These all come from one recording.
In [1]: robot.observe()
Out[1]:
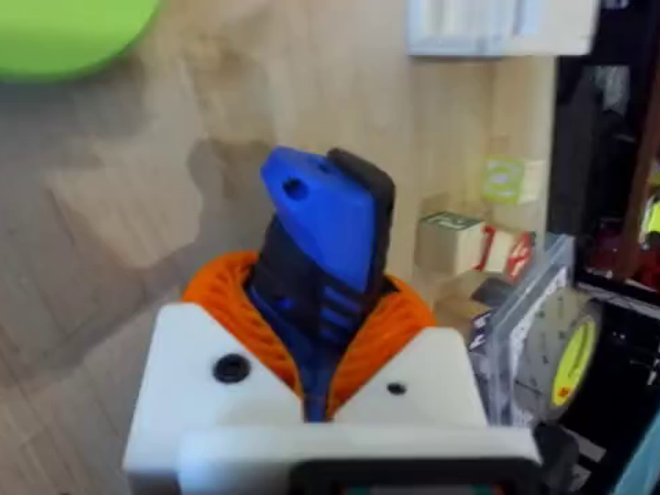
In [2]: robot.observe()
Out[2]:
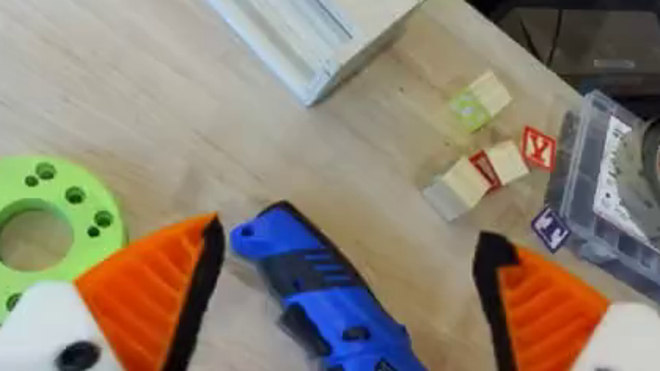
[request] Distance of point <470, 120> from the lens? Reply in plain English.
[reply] The estimated depth of point <470, 120> from the camera is 44.3 centimetres.
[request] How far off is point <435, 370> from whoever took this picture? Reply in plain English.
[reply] The camera is separated from point <435, 370> by 37.1 centimetres.
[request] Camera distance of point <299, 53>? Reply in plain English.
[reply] The camera sees point <299, 53> at a depth of 39.3 centimetres.
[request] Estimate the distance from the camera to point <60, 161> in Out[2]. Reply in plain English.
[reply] The camera depth at point <60, 161> in Out[2] is 30.7 centimetres.
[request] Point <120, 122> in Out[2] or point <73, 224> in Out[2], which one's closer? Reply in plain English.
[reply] Comparing point <73, 224> in Out[2] and point <120, 122> in Out[2], the smaller distance from the camera belongs to point <73, 224> in Out[2].
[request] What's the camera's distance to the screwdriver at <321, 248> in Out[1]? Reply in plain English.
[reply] Seen from the camera, the screwdriver at <321, 248> in Out[1] lies at a depth of 16.4 centimetres.
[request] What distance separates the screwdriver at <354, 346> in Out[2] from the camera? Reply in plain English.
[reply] From where the picture was taken, the screwdriver at <354, 346> in Out[2] is about 31.1 centimetres away.
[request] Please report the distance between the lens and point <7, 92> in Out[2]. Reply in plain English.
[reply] Along the camera's viewing axis, point <7, 92> in Out[2] is 32.7 centimetres out.
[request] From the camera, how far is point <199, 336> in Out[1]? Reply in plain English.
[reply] Measured from the camera, point <199, 336> in Out[1] is 14.7 centimetres away.
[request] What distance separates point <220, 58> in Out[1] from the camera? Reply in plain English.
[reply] From the look of it, point <220, 58> in Out[1] is 19.0 centimetres from the camera.
